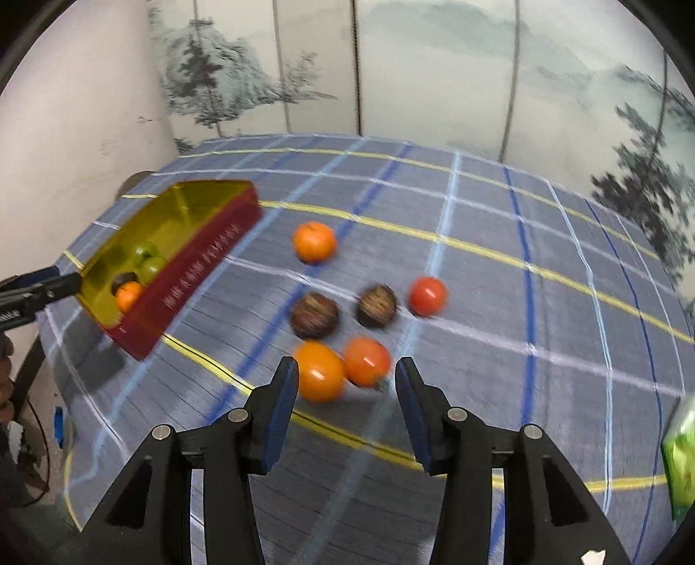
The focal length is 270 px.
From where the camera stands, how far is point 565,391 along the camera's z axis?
0.151 metres

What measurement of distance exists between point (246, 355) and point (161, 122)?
203.8 centimetres

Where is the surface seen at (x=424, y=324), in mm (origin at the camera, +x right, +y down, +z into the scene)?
(63, 24, 206)

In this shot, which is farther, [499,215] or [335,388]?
[499,215]

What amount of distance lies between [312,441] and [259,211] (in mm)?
269

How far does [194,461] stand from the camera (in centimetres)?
6.1

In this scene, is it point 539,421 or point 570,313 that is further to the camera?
point 570,313

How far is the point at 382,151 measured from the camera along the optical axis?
0.466 metres

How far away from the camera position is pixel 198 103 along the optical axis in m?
1.097

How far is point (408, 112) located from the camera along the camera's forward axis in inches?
27.90

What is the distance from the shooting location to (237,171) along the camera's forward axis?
1.484 feet

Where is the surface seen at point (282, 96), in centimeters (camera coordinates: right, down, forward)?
(-29.2, -93.1, 97.6)

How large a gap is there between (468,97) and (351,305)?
2.628ft

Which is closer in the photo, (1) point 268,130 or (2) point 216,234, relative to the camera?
(2) point 216,234

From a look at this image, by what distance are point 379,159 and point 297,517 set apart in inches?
19.75

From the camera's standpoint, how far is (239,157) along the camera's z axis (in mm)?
505

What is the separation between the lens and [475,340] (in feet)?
0.635

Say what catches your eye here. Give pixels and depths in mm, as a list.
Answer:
- tomato [367, 361]: 160 mm
